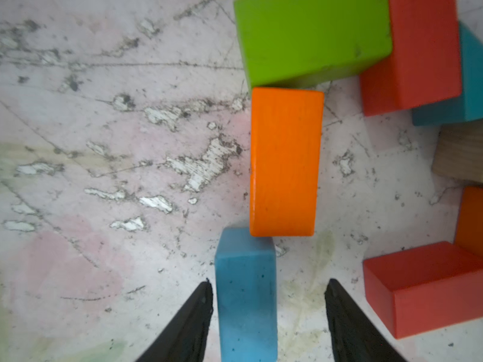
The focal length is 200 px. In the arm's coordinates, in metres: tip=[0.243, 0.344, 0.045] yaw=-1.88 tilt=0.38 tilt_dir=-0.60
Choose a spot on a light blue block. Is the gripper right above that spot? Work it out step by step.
Light blue block: pixel (246, 254)
Where the gripper would land: (267, 294)
Offset right in the image: about -0.010 m
Offset up in the image: about 0.019 m
Image right, in the arm's axes = (cos(yaw), sin(yaw)) = (cos(-1.88), sin(-1.88)) = (-0.304, -0.953)
Image up, in the arm's axes = (-sin(yaw), cos(yaw)) = (0.953, -0.304)
Move = offset right * image right + offset up * image up = -0.010 * (-0.304, -0.953) + 0.019 * (0.953, -0.304) = (0.021, 0.004) m
Target = tip + move = (0.243, 0.344) + (0.021, 0.004) = (0.264, 0.348) m
Distance to move = sqrt(0.021^2 + 0.004^2) = 0.021 m
Lined up (within 0.02 m)? 0.021 >= 0.02, so no
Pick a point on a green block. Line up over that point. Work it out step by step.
Green block: pixel (308, 42)
Where the gripper would land: (267, 294)
Offset right in the image: about 0.015 m
Offset up in the image: about 0.101 m
Image right, in the arm's axes = (cos(yaw), sin(yaw)) = (cos(-1.88), sin(-1.88)) = (-0.304, -0.953)
Image up, in the arm's axes = (-sin(yaw), cos(yaw)) = (0.953, -0.304)
Move = offset right * image right + offset up * image up = 0.015 * (-0.304, -0.953) + 0.101 * (0.953, -0.304) = (0.092, -0.045) m
Target = tip + move = (0.243, 0.344) + (0.092, -0.045) = (0.335, 0.299) m
Distance to move = sqrt(0.092^2 + (-0.045)^2) = 0.102 m
Lined up already (within 0.02 m)? 0.102 >= 0.02, so no
